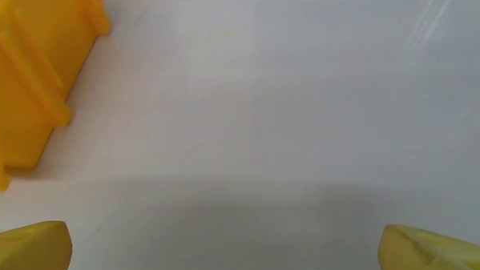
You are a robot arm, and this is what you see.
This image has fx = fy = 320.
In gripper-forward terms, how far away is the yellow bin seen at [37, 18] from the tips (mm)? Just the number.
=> 97
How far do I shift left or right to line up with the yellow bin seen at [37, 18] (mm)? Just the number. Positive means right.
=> -96
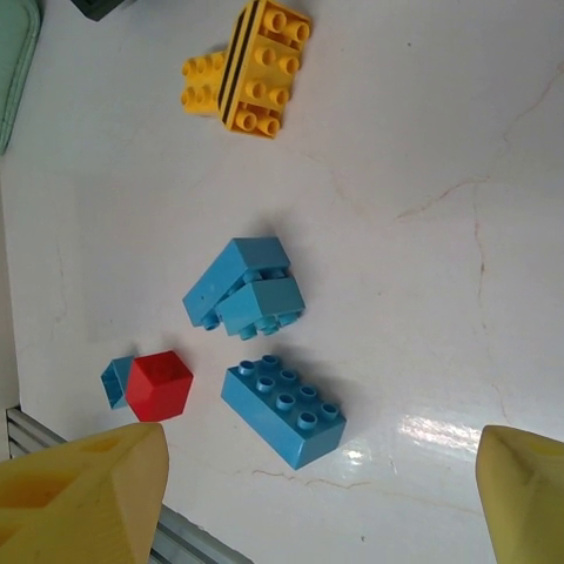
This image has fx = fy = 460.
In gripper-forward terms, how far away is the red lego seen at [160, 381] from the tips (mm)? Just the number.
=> 183
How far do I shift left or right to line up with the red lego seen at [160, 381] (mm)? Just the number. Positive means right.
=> -110
